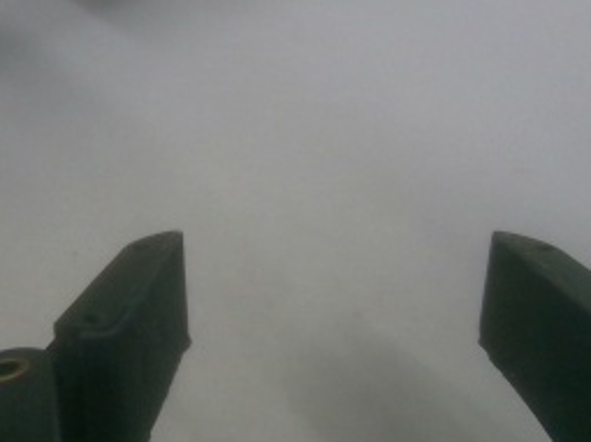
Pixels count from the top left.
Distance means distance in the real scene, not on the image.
> Based on this photo, what's the distance between the point at (22, 382) and the point at (524, 276)?
0.077m.
> Which of the two, the point at (22, 382) or the point at (517, 225), is further from the camera?
The point at (517, 225).
> Tell me the distance from the viewpoint to the point at (100, 436).
0.067m.
> Estimate how far the point at (552, 79) lies from the point at (446, 308) in the physical scene.
0.113m.
> For this image, is the camera closer to the point at (260, 84) or not, when compared with the point at (524, 276)? Answer yes or no.
No.
> Compute the depth of the point at (446, 308) in camera coordinates.
0.139m.
> Work out how far the point at (552, 79) is from the camera's viewpoint.
0.196m.
